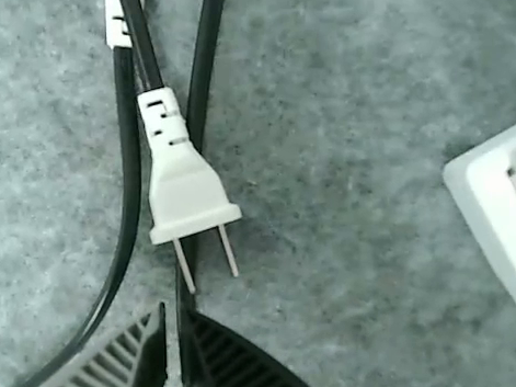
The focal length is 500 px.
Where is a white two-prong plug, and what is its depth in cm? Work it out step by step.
Location: (191, 204)
Endpoints: (150, 207), (213, 170)
Apparent size = √((213 - 150)² + (207 - 170)²) = 73 px
Actual size ≈ 1.6 cm
Depth = focal length · actual size / apparent size = 500 · 1.6 / 73 = 11.0 cm
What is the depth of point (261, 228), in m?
0.12
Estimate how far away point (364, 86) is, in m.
0.11
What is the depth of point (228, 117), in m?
0.12
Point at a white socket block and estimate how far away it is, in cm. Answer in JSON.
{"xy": [515, 184], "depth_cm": 9.7}
